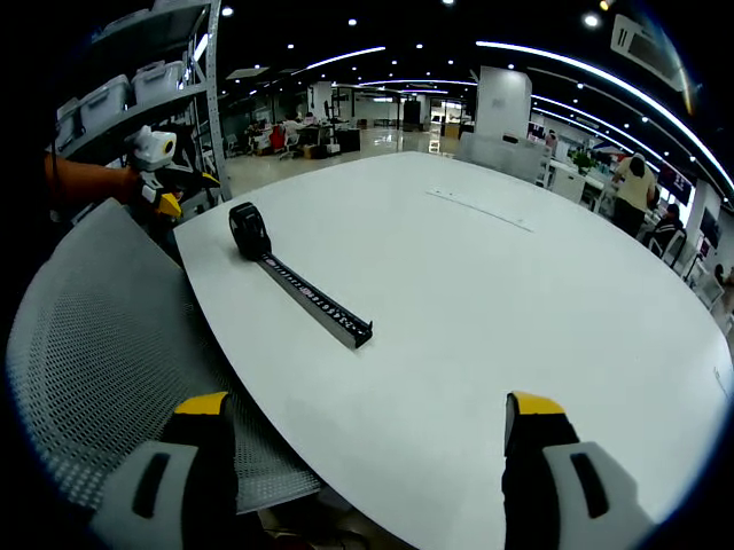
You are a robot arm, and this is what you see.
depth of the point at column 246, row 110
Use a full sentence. From the viewpoint of this photo, the point at column 246, row 110 is 486 cm away.
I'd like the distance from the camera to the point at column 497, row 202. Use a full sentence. The camera sees the point at column 497, row 202 at a depth of 59 cm.
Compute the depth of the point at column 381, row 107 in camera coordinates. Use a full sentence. The point at column 381, row 107 lies at roughly 558 cm from the camera.
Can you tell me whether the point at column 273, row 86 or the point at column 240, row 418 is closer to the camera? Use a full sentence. From the camera's viewpoint, the closer of the point at column 273, row 86 and the point at column 240, row 418 is the point at column 240, row 418.
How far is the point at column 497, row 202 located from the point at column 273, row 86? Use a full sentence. distance from the point at column 497, row 202 to the point at column 273, row 86 is roughly 751 cm
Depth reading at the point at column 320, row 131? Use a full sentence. Measured from the camera, the point at column 320, row 131 is 439 cm away.
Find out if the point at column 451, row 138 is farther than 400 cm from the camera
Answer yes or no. yes
